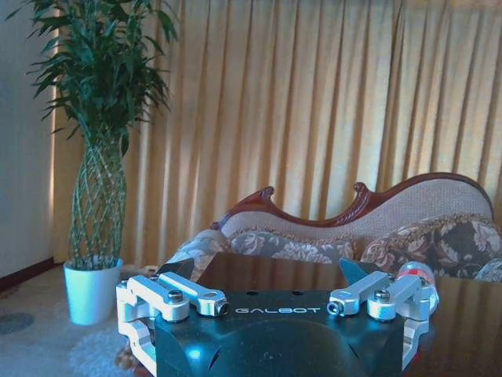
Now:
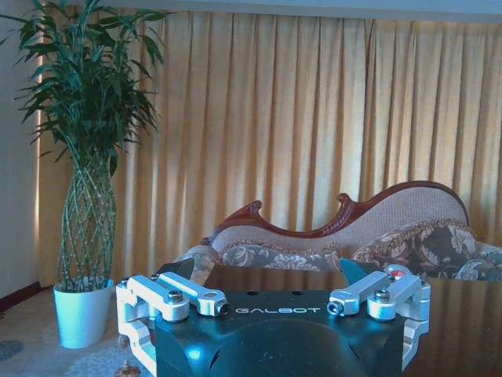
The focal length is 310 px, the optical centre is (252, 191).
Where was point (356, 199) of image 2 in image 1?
[373, 189]
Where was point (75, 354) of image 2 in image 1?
[83, 330]
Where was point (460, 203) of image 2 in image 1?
[486, 198]
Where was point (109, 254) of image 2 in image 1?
[119, 234]
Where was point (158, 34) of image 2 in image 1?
[173, 10]
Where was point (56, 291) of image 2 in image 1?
[66, 269]
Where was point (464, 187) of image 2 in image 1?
[491, 181]
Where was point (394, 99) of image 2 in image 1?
[420, 84]
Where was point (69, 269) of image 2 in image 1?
[79, 246]
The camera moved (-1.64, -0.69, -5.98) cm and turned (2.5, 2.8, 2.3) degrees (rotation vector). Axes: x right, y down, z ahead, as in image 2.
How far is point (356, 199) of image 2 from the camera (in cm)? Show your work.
In image 1: (373, 189)
Lens distortion: small
Corrected for the turn = (373, 189) rotated by (-2.5, -2.8, -2.3) degrees = (356, 198)
Disparity in y = 198 − 199 = -1 px, too small to triangulate
Estimated depth ≈ 243.5 cm
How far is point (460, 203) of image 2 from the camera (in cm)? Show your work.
In image 1: (486, 198)
Lens distortion: small
Corrected for the turn = (486, 198) rotated by (-2.5, -2.8, -2.3) degrees = (464, 202)
Disparity in x = 464 − 460 = 4 px, too small to triangulate
Estimated depth ≈ 197.7 cm
